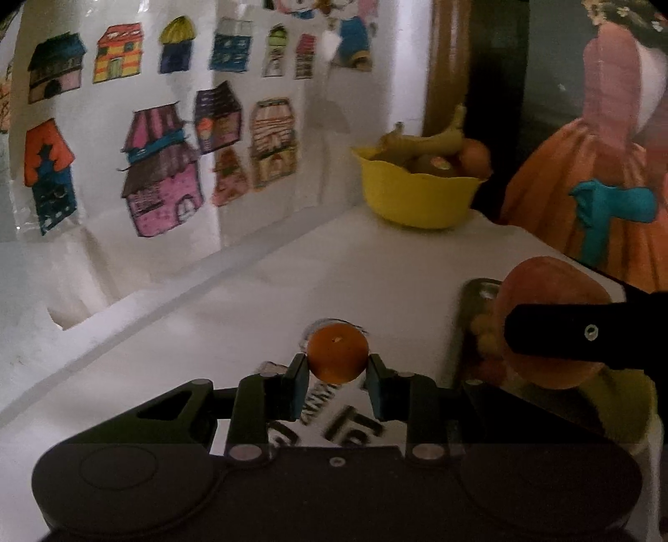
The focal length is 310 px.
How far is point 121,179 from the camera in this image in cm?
19.4

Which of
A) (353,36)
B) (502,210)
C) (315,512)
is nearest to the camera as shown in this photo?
(315,512)

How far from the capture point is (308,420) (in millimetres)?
196

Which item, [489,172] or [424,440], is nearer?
[424,440]

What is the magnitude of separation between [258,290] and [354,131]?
311mm

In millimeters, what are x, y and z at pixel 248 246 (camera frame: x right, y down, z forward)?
(-102, -49, 350)

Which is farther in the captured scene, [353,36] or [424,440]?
[353,36]

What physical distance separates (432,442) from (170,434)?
63 millimetres

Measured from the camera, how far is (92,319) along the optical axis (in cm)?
21.0

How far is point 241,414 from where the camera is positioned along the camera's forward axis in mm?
77

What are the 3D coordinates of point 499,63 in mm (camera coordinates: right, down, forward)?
(380, -528, 516)

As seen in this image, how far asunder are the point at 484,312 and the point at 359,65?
404mm

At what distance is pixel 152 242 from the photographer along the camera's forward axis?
238 mm

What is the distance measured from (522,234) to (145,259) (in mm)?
563

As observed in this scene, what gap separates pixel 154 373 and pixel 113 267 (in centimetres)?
9.3

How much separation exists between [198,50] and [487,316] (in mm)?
350

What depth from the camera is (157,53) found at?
0.162m

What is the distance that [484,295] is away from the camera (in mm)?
316

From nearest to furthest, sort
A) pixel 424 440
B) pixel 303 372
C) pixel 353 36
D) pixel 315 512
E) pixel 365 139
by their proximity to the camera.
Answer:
1. pixel 315 512
2. pixel 424 440
3. pixel 303 372
4. pixel 353 36
5. pixel 365 139

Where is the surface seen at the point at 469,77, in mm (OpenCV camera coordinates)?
(236, -377, 428)

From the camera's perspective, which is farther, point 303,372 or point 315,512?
point 303,372

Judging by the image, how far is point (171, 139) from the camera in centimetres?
21.8

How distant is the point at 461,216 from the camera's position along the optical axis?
435mm
